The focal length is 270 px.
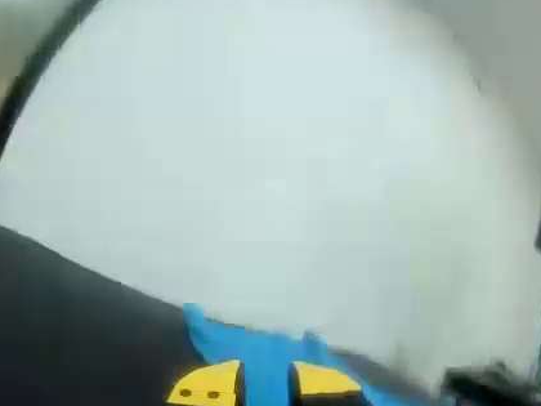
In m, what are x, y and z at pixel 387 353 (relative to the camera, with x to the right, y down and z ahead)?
(0.431, 0.535, 0.816)

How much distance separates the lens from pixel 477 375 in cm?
91.1

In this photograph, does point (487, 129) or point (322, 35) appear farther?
point (487, 129)

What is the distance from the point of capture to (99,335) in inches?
10.70

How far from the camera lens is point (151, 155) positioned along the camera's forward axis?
589mm

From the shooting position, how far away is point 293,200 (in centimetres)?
70.8

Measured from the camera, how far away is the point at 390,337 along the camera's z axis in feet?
2.70

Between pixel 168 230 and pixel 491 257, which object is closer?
pixel 168 230

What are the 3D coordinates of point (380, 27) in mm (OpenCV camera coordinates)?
(445, -745, 894)

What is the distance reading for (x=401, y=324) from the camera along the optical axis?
84.0 centimetres

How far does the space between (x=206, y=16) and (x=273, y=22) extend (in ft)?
0.68

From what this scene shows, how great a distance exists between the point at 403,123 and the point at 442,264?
22.93 inches

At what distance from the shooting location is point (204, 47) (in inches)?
25.35

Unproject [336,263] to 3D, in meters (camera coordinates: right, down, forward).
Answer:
(0.190, 0.169, 0.747)

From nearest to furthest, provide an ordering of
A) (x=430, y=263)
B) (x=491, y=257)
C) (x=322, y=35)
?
(x=322, y=35), (x=430, y=263), (x=491, y=257)

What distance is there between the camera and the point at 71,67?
51.1 centimetres

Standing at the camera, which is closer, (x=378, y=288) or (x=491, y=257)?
(x=378, y=288)

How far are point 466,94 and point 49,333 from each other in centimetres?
175.5

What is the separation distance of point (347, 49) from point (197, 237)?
0.78 meters

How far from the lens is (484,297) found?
110.2 centimetres

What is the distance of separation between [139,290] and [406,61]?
1238 mm

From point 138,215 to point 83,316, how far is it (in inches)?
12.08

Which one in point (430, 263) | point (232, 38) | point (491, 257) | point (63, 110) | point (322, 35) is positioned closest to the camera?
point (63, 110)
